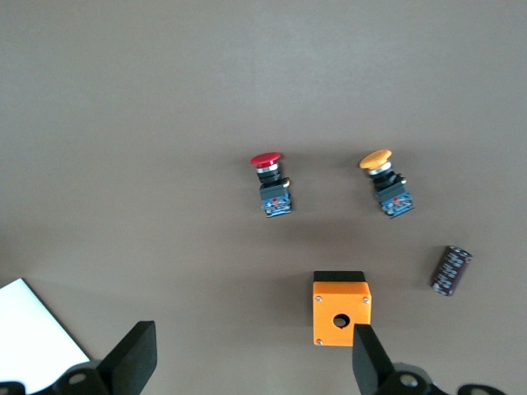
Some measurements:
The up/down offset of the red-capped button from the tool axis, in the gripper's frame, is 9.1cm up.
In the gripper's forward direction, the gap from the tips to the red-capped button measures 25.9cm.
